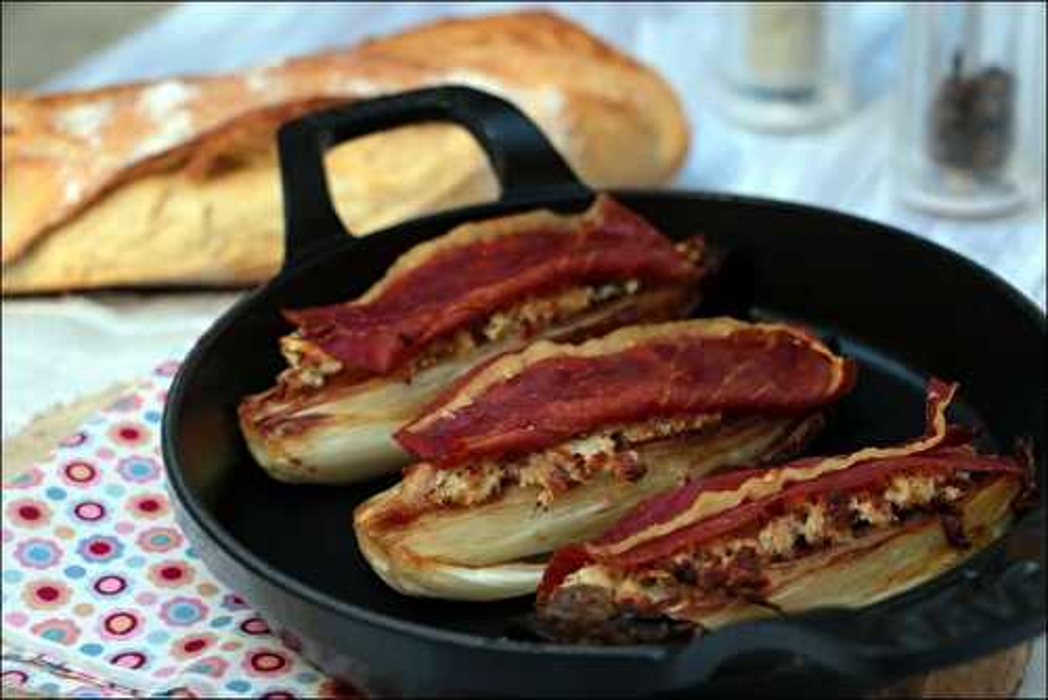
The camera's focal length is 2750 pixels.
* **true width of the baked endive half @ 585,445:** 0.052 metres
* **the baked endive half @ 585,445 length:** 0.139 metres
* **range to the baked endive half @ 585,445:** 0.762 metres
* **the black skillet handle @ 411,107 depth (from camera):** 0.886 metres
